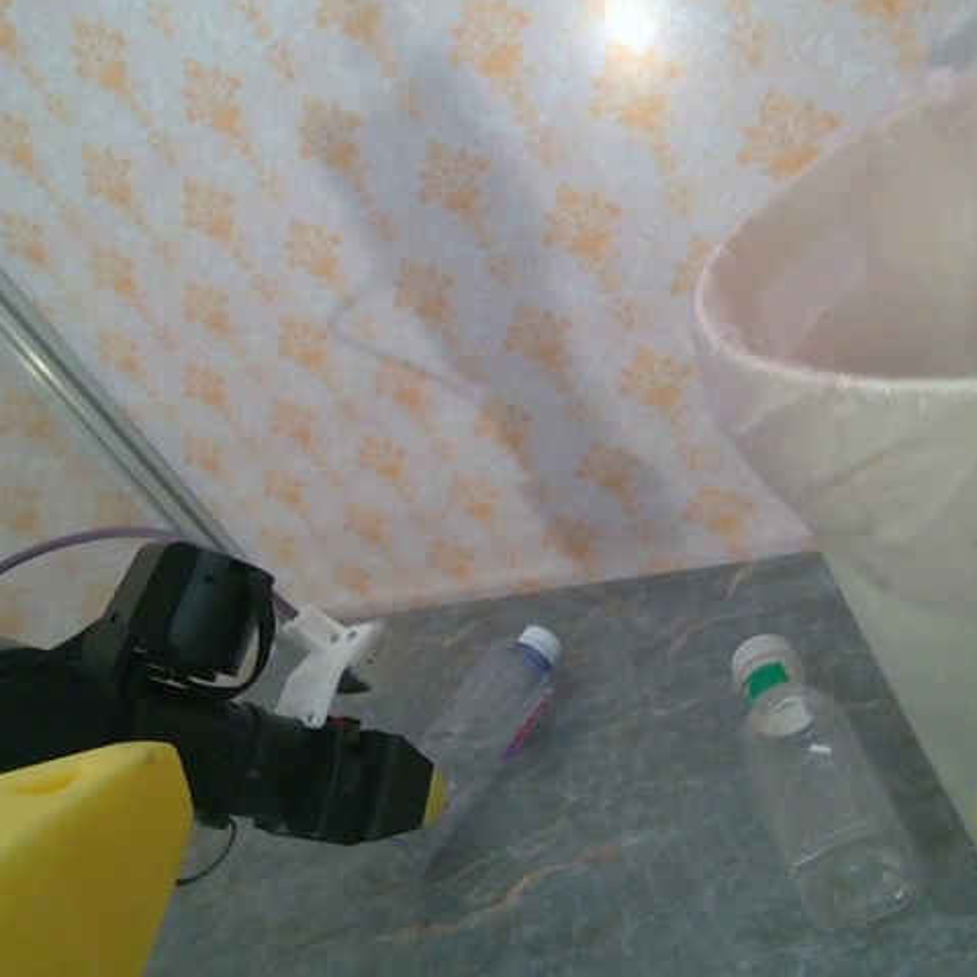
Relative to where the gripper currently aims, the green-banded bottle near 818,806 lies 11.3 cm right and 23.4 cm down.
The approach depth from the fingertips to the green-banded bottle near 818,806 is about 20.4 cm.
